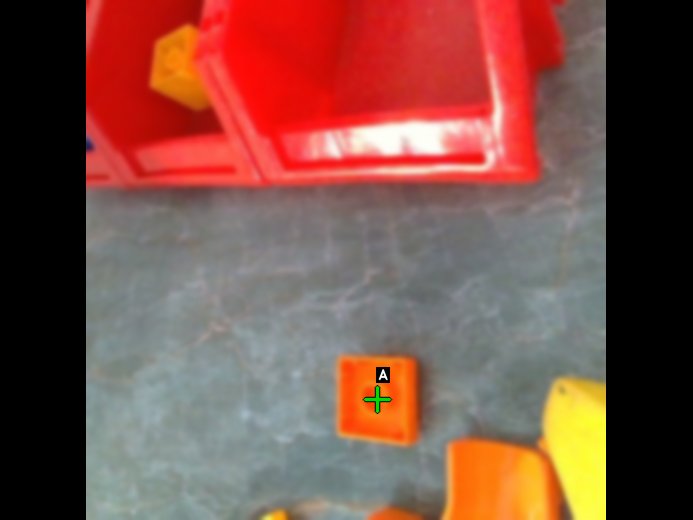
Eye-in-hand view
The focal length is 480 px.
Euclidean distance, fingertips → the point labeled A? 113 mm
